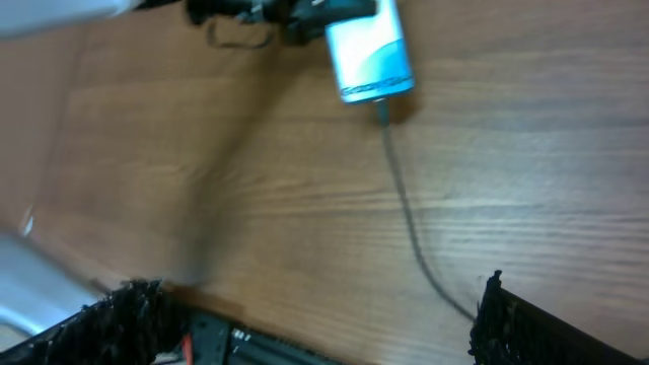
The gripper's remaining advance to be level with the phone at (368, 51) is 29.9cm.
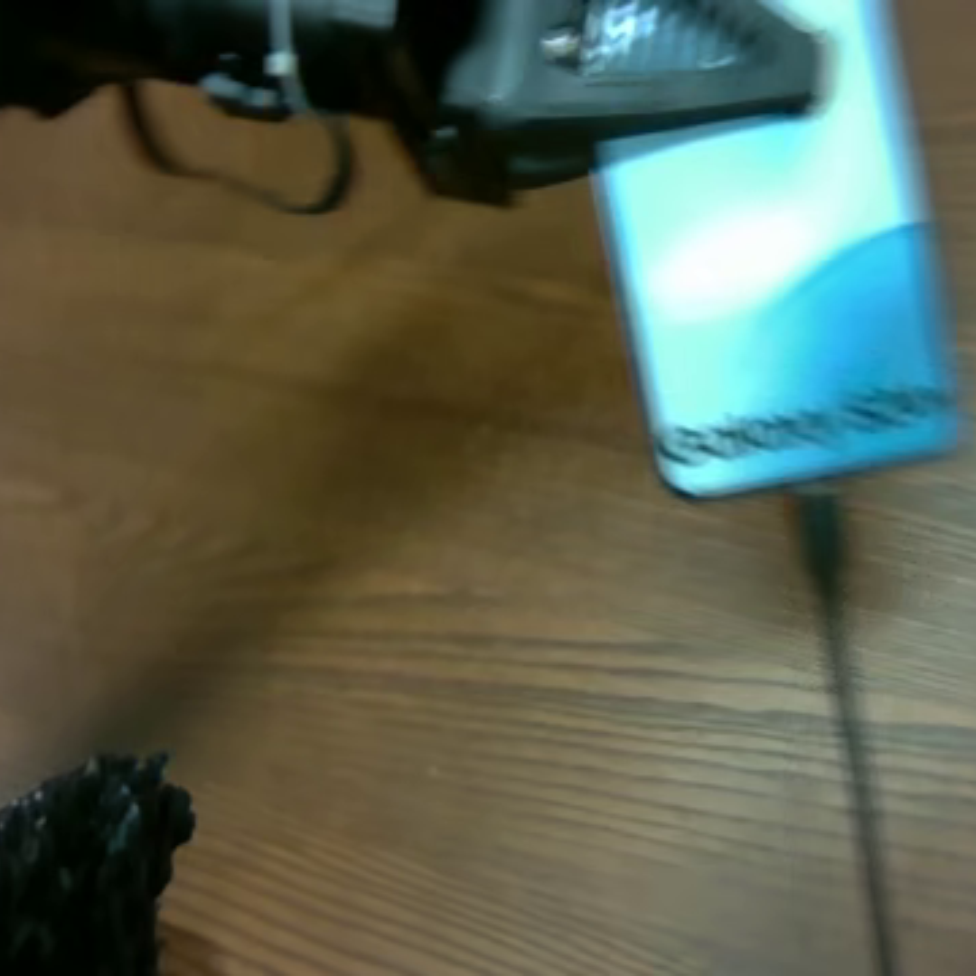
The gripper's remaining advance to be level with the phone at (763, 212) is 15.1cm.
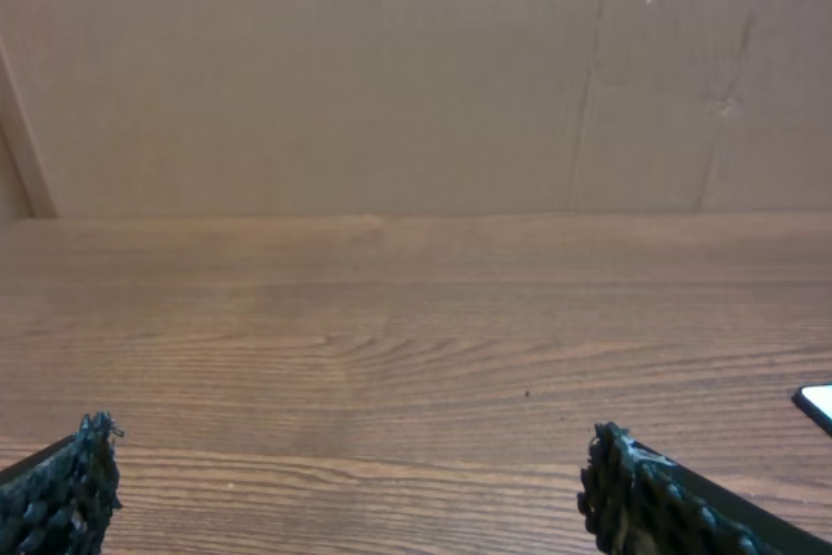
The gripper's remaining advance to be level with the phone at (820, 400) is 17.5cm.
